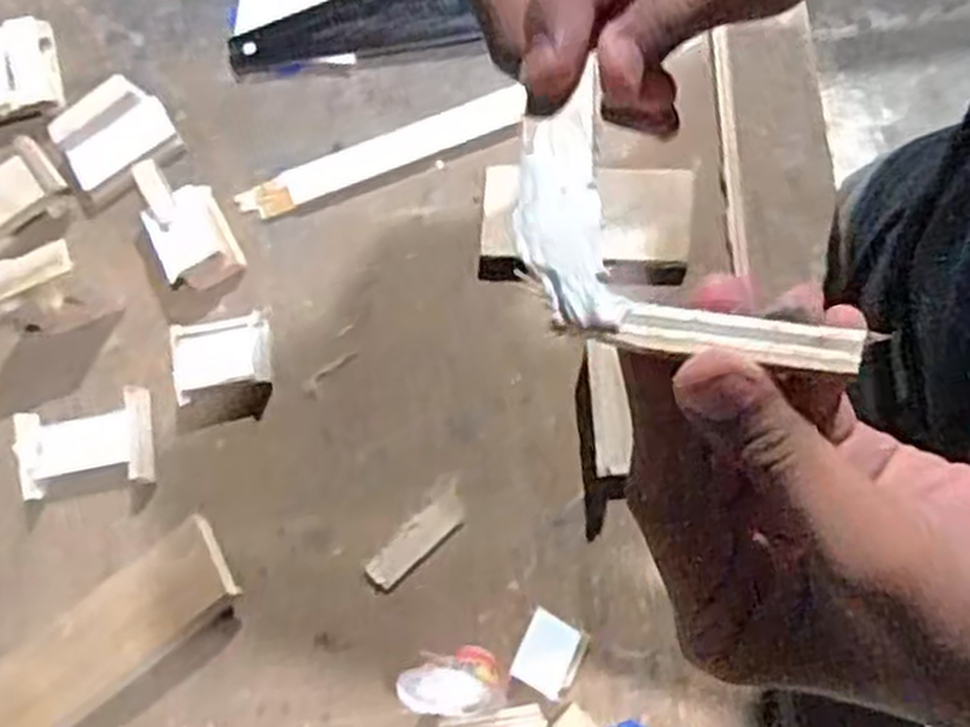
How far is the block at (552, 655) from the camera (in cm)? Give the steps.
Opposite edges: (565, 621), (532, 693)
Actual size ≈ 5.4 cm
Apparent size = √((565 - 532)² + (693 - 621)²) = 79 px
Focal length ≈ 980 px
Distance from the camera = focal length · actual size / apparent size = 980 · 5.4 / 79 = 67.0 cm
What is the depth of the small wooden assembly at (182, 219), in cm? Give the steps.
Opposite edges: (149, 161), (211, 289)
Actual size ≈ 10.6 cm
Apparent size = √((211 - 149)² + (289 - 161)²) = 142 px
Distance from the camera = focal length · actual size / apparent size = 980 · 10.6 / 142 = 73.2 cm
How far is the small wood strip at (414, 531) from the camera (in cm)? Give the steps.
Opposite edges: (369, 585), (461, 497)
Actual size ≈ 9.0 cm
Apparent size = √((461 - 369)² + (585 - 497)²) = 127 px
Distance from the camera = focal length · actual size / apparent size = 980 · 9.0 / 127 = 69.4 cm
